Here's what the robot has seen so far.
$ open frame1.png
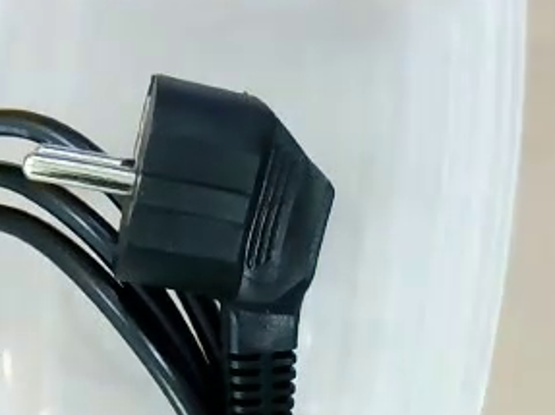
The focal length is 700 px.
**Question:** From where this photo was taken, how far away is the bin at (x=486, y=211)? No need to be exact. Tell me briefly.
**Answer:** Close to 20 cm.

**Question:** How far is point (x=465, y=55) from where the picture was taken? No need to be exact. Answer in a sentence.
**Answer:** Point (x=465, y=55) sits about 21 cm away.

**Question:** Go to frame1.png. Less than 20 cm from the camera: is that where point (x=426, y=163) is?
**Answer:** No.

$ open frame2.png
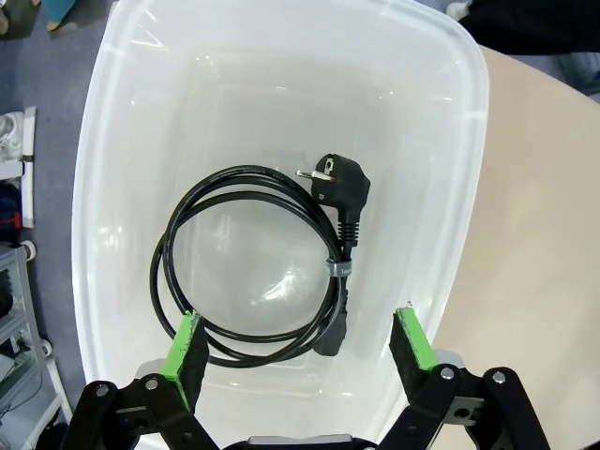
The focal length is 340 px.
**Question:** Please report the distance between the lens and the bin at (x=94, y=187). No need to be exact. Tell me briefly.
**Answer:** Maybe 16 cm.

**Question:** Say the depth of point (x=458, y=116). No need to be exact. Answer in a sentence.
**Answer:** Point (x=458, y=116) sits about 17 cm away.

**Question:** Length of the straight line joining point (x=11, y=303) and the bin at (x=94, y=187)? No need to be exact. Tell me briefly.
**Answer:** Somewhere around 135 cm.

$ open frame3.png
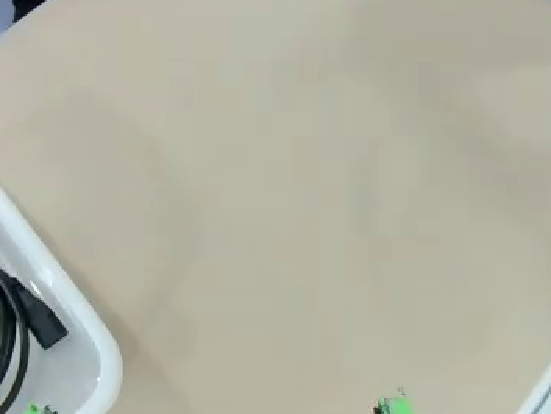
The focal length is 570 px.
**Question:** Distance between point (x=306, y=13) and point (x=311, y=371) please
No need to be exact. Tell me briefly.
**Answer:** Just about 35 cm.

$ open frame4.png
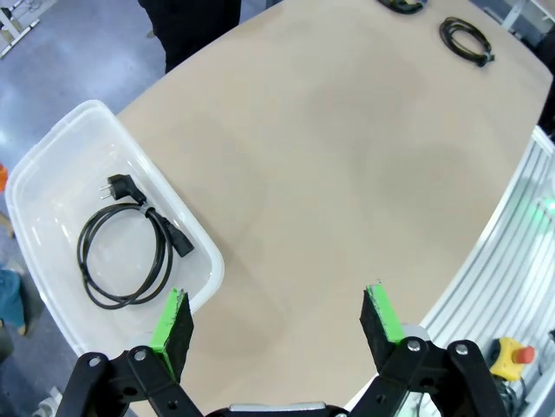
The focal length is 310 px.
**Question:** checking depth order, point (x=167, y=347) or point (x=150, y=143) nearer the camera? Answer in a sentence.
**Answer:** Point (x=167, y=347) is nearer.

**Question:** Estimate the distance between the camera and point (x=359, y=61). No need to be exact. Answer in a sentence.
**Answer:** It's roughly 53 cm from the lens.

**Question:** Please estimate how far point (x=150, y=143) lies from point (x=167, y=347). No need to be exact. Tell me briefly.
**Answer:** About 45 cm.

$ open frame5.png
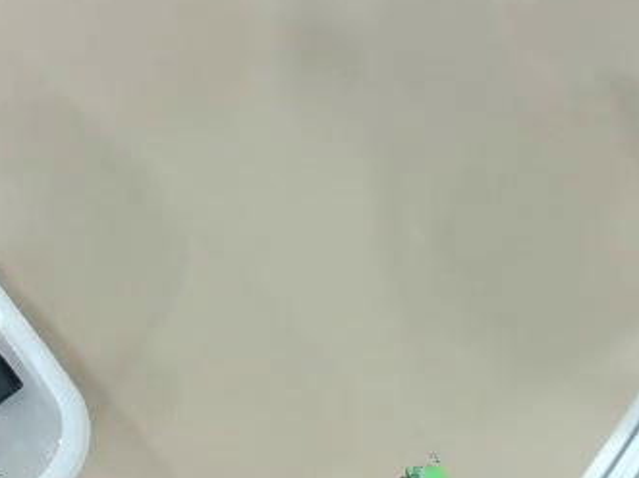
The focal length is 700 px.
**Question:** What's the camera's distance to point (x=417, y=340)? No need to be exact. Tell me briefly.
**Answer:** Close to 46 cm.

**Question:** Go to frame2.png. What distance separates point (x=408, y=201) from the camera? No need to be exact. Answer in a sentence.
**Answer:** Point (x=408, y=201) sits about 23 cm away.

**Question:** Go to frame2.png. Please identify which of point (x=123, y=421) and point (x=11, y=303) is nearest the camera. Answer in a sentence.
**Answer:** That would be point (x=123, y=421).

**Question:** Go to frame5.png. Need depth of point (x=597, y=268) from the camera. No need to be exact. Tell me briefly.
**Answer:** Close to 50 cm.

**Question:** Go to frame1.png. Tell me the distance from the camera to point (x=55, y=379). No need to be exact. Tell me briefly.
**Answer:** 31 cm, roughly.

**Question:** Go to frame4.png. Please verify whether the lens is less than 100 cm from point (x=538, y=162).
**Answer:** Yes.

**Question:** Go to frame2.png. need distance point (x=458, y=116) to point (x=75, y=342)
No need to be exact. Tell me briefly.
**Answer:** Somewhere around 162 cm.

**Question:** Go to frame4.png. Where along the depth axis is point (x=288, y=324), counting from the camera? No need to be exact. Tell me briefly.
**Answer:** 41 cm from the camera.

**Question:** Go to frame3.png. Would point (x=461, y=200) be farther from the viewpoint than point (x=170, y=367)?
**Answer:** Yes.

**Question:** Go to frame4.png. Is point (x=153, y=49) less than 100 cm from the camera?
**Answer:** No.

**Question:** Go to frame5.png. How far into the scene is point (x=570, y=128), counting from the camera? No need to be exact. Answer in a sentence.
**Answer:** It's roughly 55 cm from the lens.

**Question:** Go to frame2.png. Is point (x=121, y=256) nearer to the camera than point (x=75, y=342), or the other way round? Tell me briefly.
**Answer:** Point (x=121, y=256), I think.

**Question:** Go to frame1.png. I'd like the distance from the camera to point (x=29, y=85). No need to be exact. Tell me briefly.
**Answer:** Looks like 30 cm.

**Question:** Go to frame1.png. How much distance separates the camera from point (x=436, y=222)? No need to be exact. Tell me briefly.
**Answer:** Roughly 31 cm.

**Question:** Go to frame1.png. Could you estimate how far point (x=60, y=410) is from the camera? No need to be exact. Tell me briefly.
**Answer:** Estimated at 31 cm.

